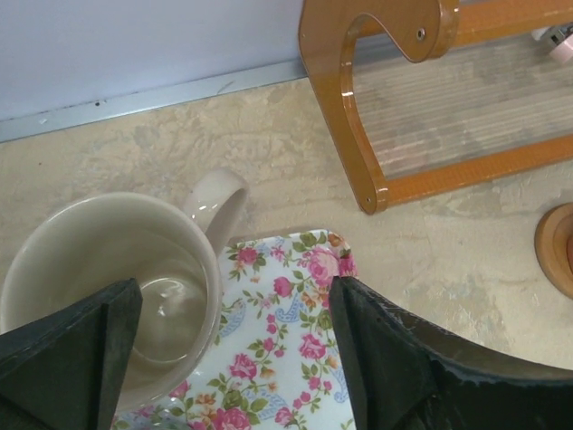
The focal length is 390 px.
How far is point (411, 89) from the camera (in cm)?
36.8
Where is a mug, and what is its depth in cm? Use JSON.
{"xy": [121, 235], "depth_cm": 20.0}
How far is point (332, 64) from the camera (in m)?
0.309
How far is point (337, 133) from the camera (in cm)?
33.5
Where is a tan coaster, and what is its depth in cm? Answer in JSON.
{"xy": [566, 217], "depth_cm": 32.9}
